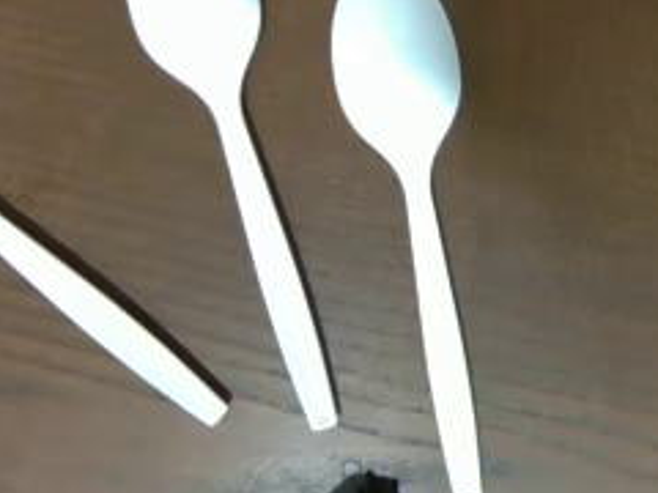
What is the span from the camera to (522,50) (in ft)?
0.873

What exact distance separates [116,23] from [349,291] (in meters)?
0.106

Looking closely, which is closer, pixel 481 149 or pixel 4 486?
pixel 481 149

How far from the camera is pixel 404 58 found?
26.9 centimetres

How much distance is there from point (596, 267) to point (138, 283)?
0.139m

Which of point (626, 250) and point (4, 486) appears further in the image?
point (4, 486)

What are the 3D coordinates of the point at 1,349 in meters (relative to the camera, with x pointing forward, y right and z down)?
(0.293, -0.095, 0.030)

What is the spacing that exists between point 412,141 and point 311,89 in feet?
0.113

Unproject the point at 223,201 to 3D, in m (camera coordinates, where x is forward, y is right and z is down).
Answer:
(0.281, -0.030, -0.014)

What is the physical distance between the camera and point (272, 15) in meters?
0.276

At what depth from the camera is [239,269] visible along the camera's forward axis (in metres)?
0.282

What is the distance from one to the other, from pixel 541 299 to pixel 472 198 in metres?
0.038

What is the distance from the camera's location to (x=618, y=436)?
0.269 metres

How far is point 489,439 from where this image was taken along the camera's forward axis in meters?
0.275

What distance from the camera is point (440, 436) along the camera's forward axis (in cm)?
27.7

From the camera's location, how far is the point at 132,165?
0.285 metres

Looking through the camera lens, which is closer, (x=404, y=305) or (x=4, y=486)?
(x=404, y=305)

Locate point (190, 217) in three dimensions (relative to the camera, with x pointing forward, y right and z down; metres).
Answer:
(0.283, -0.040, -0.009)

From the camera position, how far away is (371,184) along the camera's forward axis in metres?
0.275

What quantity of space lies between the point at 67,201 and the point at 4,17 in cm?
5.7
